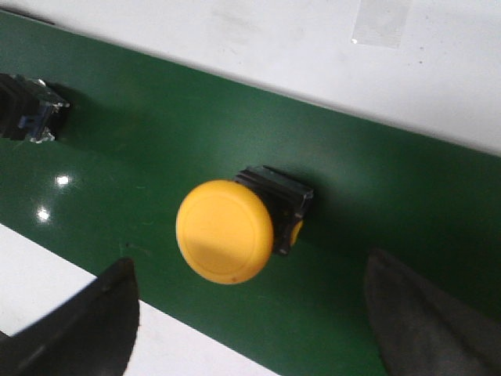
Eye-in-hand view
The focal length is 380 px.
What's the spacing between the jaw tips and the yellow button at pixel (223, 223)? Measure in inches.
approximately 1.4 inches
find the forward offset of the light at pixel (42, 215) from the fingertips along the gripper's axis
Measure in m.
approximately 0.158 meters
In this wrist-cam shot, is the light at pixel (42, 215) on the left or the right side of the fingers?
left
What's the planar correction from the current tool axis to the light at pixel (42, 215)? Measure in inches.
left by 6.1 inches, down by 2.1 inches
